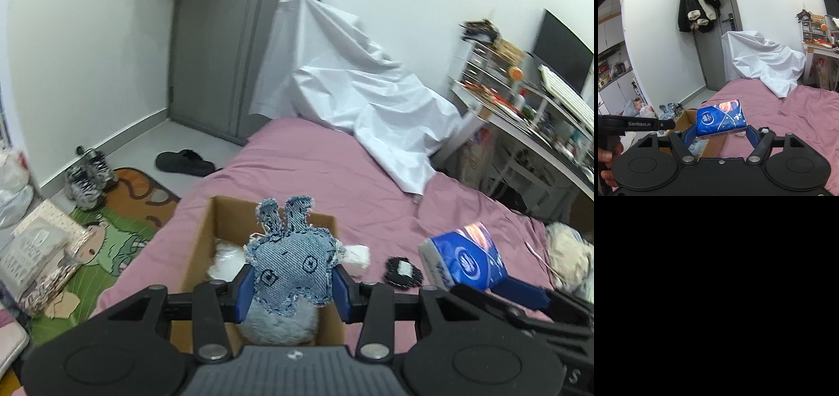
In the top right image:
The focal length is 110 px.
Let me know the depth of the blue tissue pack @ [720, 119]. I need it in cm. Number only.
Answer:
14.1
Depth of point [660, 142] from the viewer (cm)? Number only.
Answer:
8.1
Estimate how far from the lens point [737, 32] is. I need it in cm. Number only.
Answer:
78.2
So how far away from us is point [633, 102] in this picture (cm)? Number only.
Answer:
162.5
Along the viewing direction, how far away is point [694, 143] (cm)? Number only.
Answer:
30.5
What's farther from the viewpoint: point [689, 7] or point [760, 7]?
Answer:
point [689, 7]
